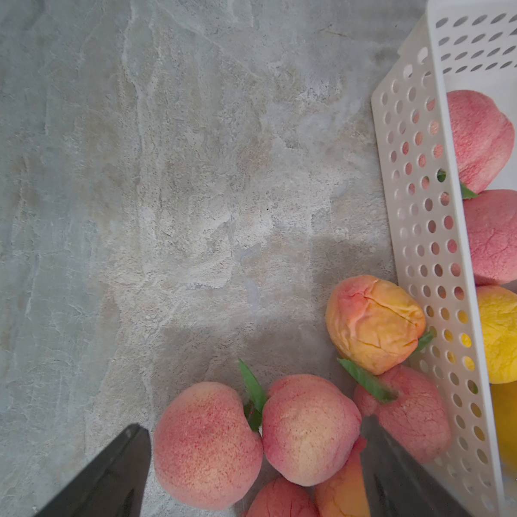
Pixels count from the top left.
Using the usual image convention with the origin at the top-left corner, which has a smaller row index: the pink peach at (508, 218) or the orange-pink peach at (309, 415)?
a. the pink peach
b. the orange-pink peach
a
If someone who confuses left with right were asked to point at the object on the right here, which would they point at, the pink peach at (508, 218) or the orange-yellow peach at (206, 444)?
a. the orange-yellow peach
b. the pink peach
a
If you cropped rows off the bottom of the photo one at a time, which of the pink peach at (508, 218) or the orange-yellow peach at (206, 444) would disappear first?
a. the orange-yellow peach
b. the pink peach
a
